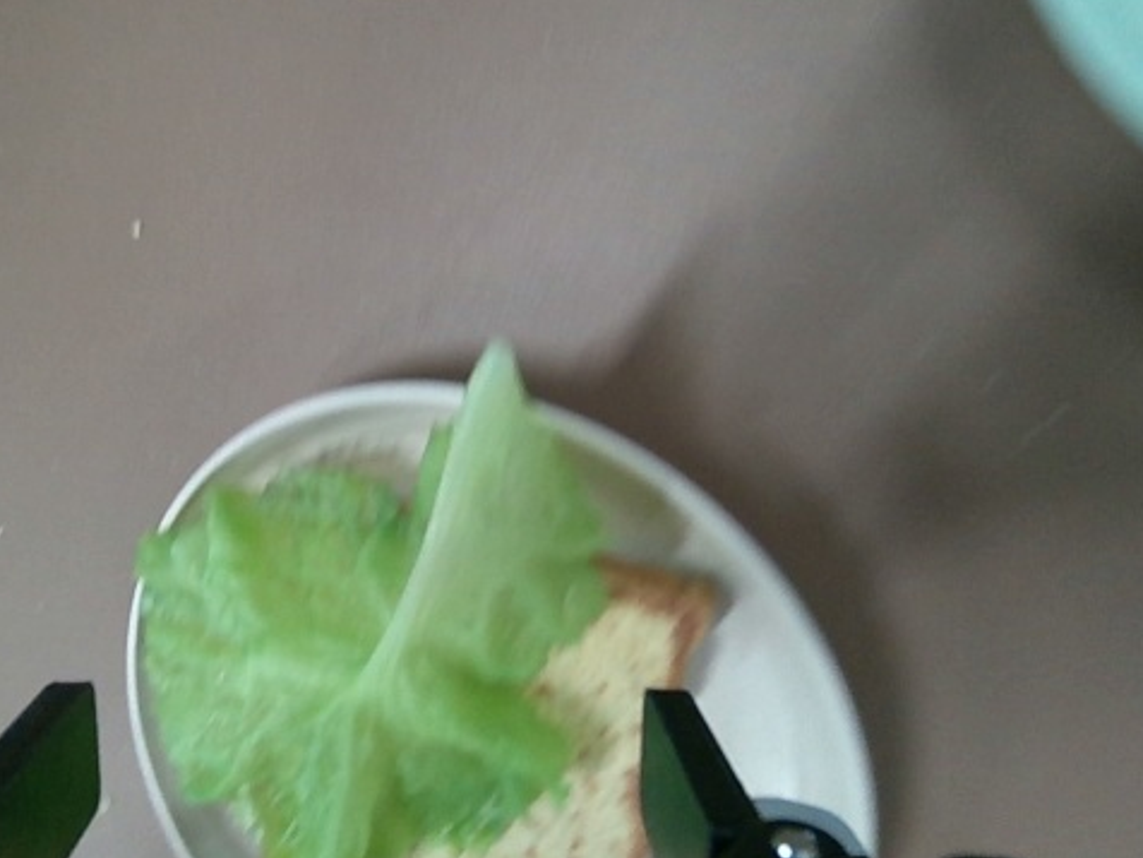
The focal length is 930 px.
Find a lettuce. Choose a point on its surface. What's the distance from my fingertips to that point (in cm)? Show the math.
Where the fingertips would meet: pixel (379, 710), depth ≈ 16.4 cm
Lettuce: pixel (351, 633), depth ≈ 21.6 cm
Ahead = object depth − fingertip depth = 21.6 − 16.4 = 5.2 cm
Right of the fingertips ≈ -1.0 cm
Down from the fingertips ≈ 0.1 cm
Distance = √(ahead² + right² + down²) = √(5.2² + (-1.0)² + 0.1²) = 5.3 cm
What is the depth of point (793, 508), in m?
0.216
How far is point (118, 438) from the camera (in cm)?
29.2
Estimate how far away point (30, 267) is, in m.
0.293
